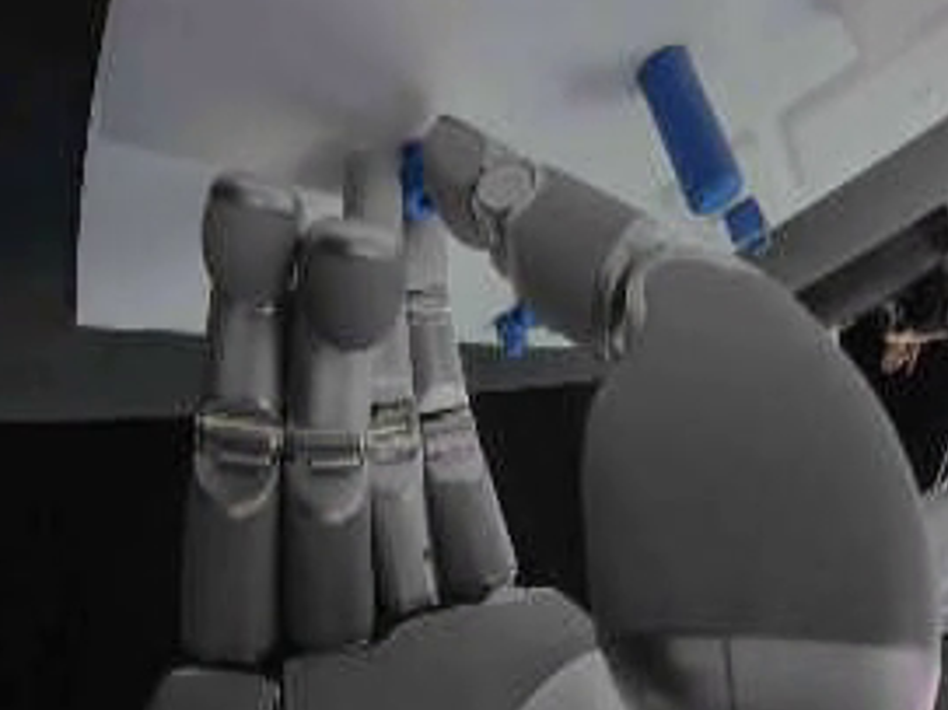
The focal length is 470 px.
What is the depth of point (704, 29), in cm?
13.0
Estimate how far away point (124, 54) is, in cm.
6.9
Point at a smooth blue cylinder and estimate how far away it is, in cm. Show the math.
Position in the image: (708, 169)
Edge pixels: (658, 50), (722, 209)
Span in the image = √((722 − 658)² + (209 − 50)²) = 171 px
Actual span ≈ 4.0 cm
Depth = focal length × actual span ÷ span in the image = 470 × 4.0 ÷ 171 = 11.0 cm
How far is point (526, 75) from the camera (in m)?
0.122
